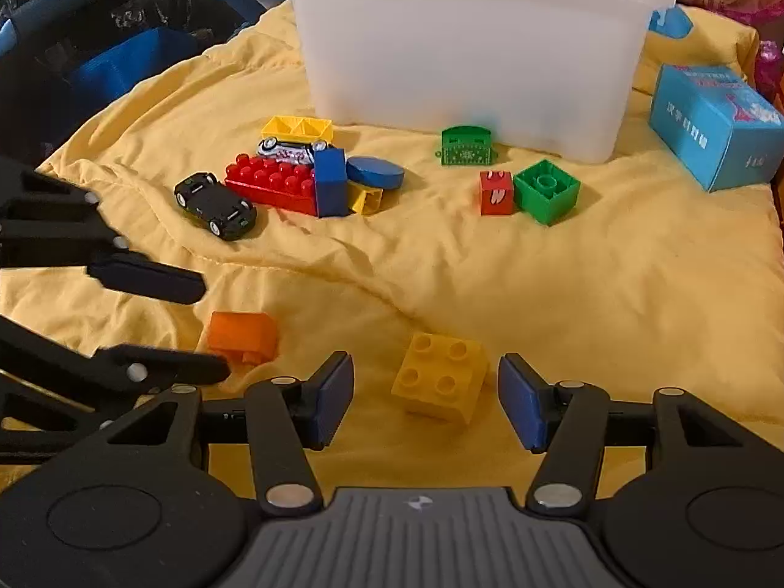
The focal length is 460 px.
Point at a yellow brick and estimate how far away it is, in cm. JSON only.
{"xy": [440, 375], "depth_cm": 18.3}
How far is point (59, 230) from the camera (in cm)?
13.6
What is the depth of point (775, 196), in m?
0.307
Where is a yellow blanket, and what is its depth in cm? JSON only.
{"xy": [647, 286], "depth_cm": 23.4}
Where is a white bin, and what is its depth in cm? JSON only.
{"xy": [469, 47], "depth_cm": 27.6}
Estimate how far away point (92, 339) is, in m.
0.211
